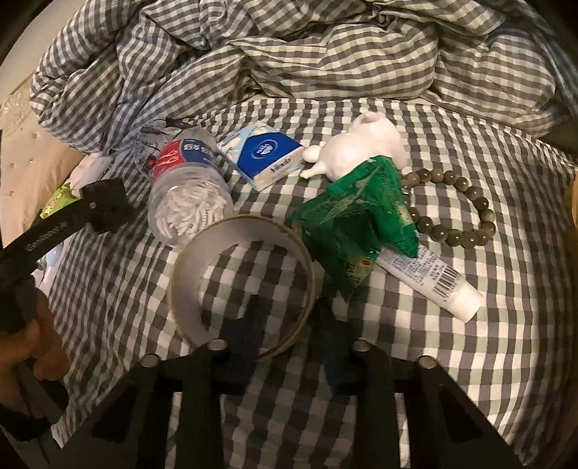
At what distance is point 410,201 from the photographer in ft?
0.482

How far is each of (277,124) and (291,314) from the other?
0.197 meters

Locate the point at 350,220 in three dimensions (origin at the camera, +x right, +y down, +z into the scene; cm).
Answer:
(3.1, -0.7, 11.1)

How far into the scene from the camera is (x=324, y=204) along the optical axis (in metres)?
0.130

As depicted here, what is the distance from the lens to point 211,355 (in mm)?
67

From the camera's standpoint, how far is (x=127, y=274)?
17.1 centimetres

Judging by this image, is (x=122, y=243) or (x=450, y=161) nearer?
(x=450, y=161)

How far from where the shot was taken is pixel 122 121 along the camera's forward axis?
0.277 meters

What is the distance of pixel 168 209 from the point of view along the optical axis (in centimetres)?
14.3

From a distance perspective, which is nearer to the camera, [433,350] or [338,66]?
[433,350]

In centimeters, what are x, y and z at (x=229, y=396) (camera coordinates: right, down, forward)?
(-3.4, 9.3, 10.3)

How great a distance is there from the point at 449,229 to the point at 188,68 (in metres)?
0.371

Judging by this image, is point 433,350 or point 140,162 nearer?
point 433,350

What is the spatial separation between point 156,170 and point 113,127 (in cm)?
27.7

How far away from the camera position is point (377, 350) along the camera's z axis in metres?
0.070

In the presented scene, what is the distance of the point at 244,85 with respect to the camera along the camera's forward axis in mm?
273

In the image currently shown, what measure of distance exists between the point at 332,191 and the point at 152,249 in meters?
0.160

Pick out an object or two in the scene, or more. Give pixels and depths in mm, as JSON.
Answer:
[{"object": "checked sheet", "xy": [454, 346], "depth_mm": 92}, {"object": "white tube", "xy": [435, 276], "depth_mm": 106}]
